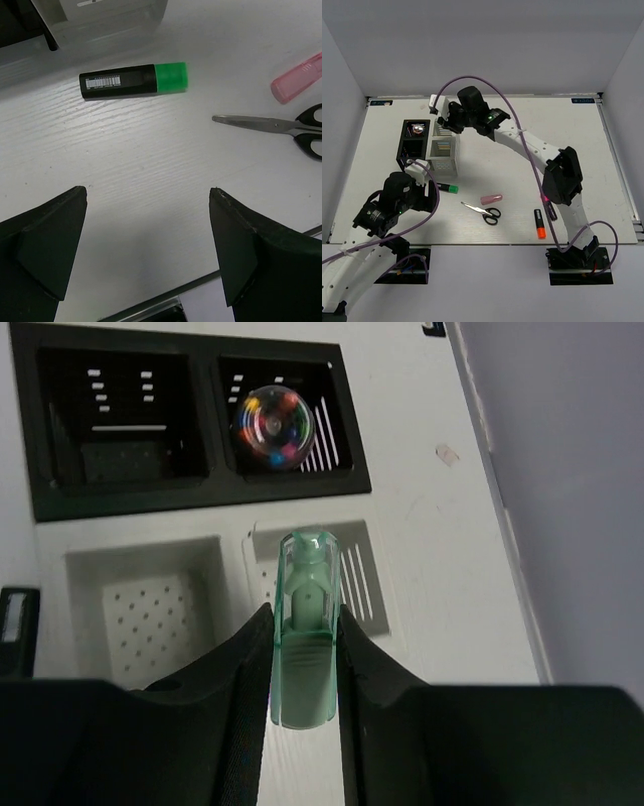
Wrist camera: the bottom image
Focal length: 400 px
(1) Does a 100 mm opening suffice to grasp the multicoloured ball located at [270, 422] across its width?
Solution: Yes.
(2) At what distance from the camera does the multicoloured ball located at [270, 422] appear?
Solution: 221 mm.
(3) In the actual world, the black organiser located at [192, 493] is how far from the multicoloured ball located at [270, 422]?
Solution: 59 mm.
